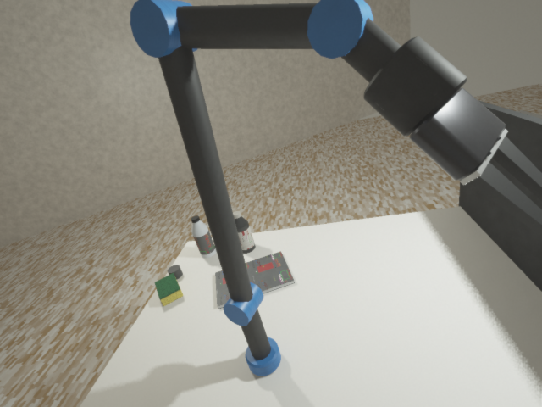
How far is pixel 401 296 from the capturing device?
71.5 cm

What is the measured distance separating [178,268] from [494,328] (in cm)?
87.8

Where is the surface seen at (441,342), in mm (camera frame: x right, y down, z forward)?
(350, 284, 591)

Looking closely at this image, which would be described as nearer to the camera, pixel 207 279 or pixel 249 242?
pixel 207 279

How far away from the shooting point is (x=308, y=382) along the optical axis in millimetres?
580

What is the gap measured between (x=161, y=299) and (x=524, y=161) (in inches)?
35.13

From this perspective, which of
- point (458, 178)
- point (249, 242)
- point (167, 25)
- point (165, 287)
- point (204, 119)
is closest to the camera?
point (458, 178)

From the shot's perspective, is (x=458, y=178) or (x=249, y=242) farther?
(x=249, y=242)

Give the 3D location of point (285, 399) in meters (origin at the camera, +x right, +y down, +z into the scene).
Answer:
(0.029, 0.382, 0.561)

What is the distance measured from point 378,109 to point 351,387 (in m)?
0.517

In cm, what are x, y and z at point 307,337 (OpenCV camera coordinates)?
(8.6, 31.3, 67.2)

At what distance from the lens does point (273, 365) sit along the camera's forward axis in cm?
60.9

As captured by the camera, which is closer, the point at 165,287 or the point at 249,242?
the point at 165,287

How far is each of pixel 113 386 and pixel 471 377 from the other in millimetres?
759

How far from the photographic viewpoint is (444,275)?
2.438 ft

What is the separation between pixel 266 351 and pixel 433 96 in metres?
0.559

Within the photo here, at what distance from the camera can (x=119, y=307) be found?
6.370 ft

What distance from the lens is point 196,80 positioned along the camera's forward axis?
1.204ft

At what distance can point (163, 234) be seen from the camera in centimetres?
277.0

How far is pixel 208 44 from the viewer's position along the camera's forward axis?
13.22 inches

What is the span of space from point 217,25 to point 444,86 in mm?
242

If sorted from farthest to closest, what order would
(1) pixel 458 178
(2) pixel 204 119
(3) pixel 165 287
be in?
1. (3) pixel 165 287
2. (2) pixel 204 119
3. (1) pixel 458 178

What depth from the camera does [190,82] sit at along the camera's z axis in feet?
1.185
